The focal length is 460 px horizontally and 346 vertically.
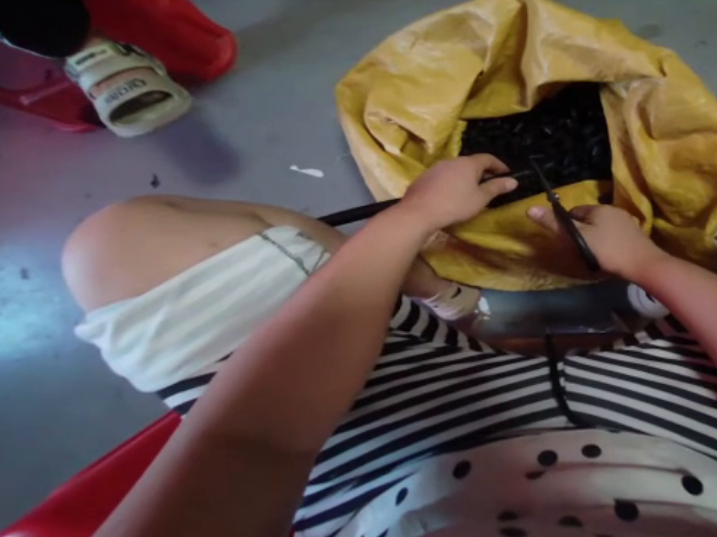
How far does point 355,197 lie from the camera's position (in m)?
0.906

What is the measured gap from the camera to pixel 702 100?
14.42 inches

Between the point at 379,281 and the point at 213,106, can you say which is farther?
the point at 213,106

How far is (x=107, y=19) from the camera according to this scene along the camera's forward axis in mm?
739

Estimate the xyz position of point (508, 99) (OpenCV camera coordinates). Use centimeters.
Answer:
(19.1, -29.4, 55.3)

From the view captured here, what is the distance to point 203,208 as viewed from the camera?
432 millimetres

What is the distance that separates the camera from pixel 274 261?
1.268 feet

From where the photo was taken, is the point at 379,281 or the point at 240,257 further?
the point at 240,257

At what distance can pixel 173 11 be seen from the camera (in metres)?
0.800

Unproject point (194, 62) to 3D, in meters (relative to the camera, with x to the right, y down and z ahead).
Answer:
(-0.301, -0.505, 0.908)

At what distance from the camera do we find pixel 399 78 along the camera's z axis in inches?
22.94

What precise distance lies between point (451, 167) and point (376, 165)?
231 mm

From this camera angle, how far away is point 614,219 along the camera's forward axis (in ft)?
1.209

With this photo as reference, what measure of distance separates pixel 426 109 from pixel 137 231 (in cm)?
36.5

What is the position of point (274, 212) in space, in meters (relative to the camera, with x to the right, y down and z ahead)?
(-0.075, -0.071, 0.476)

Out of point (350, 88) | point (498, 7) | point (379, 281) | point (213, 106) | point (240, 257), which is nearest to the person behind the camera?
point (379, 281)

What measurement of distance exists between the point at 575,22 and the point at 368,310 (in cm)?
42.0

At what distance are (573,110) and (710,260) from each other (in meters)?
0.317

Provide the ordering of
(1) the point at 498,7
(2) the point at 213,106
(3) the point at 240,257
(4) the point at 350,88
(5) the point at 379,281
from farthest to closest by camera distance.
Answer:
(2) the point at 213,106 → (4) the point at 350,88 → (1) the point at 498,7 → (3) the point at 240,257 → (5) the point at 379,281

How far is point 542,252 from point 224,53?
82.5cm

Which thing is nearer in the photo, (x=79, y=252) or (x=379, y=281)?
(x=379, y=281)

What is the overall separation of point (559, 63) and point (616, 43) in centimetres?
7.6

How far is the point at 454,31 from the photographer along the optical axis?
51.8cm
